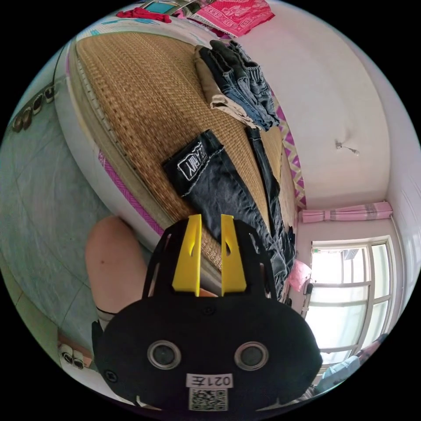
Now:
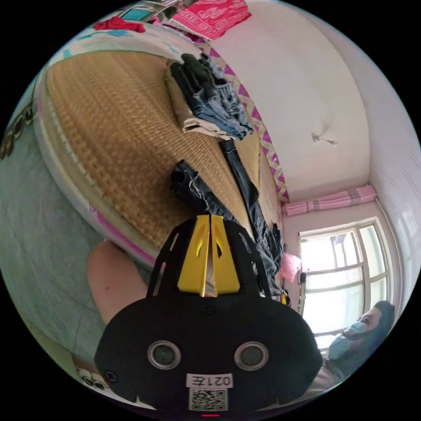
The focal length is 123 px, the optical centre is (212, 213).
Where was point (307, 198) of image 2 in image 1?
[324, 206]
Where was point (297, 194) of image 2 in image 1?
[315, 201]
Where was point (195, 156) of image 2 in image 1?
[221, 132]
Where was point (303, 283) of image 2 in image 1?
[309, 295]
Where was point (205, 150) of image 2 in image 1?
[231, 130]
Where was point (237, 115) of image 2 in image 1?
[264, 102]
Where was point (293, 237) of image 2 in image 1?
[305, 245]
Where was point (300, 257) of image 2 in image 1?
[310, 267]
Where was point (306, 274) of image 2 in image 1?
[313, 286]
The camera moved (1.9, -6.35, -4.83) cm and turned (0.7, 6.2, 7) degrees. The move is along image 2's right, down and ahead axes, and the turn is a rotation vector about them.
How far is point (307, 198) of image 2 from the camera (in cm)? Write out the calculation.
Same point in image 1: (324, 206)
Lens distortion: too large to triangulate
Depth by eye ~ 287.3 cm
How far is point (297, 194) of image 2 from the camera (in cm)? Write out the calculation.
Same point in image 1: (315, 201)
Lens distortion: too large to triangulate
Depth by eye ~ 296.2 cm
